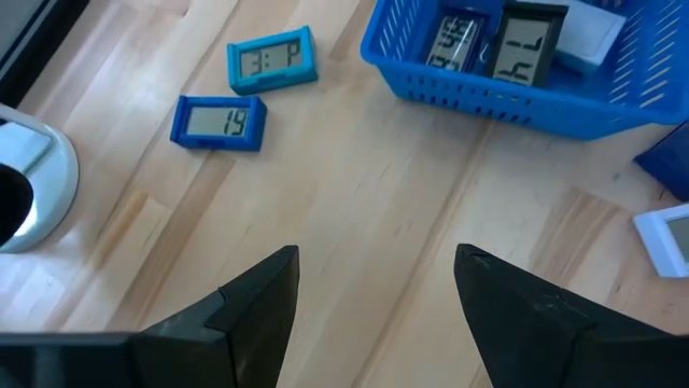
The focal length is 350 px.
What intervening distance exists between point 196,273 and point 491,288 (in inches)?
8.10

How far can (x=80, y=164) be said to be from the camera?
0.270 m

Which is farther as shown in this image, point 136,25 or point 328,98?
point 136,25

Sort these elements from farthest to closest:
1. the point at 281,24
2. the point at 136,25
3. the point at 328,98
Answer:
the point at 136,25 > the point at 281,24 > the point at 328,98

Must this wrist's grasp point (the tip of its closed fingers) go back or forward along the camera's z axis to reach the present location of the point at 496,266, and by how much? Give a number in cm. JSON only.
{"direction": "back", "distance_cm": 2.2}

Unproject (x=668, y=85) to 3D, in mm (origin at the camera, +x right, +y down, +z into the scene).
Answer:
(152, -53, 163)

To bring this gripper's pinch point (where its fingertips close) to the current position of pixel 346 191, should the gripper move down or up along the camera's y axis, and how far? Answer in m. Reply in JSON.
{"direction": "up", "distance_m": 0.023}

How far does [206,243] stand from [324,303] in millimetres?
92

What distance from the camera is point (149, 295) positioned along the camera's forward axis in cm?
23.7

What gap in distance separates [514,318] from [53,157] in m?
0.323

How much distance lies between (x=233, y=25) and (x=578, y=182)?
27.0 centimetres

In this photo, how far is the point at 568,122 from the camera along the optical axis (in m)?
0.187

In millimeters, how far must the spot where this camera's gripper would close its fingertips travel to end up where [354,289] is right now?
112

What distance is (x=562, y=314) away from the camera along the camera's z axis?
6.3 cm

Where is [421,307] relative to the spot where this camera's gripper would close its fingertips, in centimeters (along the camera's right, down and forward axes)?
(3.4, 4.6, 9.6)

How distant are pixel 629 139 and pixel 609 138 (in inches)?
0.41

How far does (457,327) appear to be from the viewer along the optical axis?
20.0 centimetres

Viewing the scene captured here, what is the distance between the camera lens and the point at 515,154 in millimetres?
215

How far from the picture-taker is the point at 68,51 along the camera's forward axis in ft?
0.977

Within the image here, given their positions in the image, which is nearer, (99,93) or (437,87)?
(437,87)

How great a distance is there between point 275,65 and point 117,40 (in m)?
0.155

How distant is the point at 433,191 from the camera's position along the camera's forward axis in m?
0.219

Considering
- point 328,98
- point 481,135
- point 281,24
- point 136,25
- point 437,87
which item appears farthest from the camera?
point 136,25

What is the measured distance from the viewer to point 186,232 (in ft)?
0.795

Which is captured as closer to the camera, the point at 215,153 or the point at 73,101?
the point at 215,153

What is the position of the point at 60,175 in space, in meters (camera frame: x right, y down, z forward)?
(-0.213, -0.017, 0.256)

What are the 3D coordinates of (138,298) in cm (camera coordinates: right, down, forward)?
(-14.4, 6.9, 23.8)
